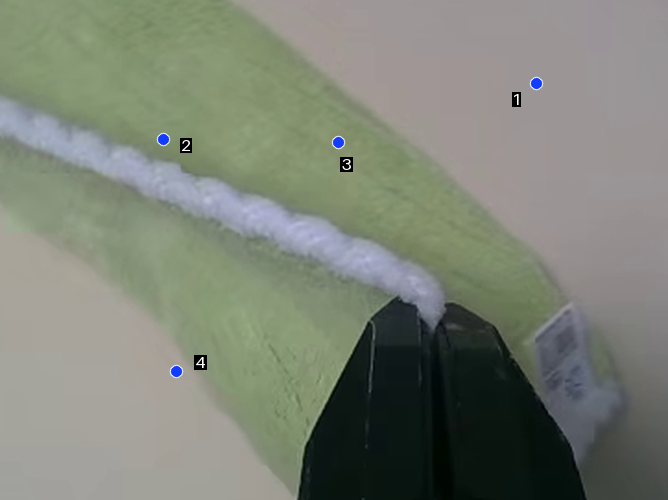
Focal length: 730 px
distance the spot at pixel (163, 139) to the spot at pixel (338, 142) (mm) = 53
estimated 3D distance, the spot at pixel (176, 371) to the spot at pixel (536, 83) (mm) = 159
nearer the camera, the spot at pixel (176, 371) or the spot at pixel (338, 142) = spot at pixel (338, 142)
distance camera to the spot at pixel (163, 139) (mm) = 222
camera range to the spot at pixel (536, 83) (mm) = 249
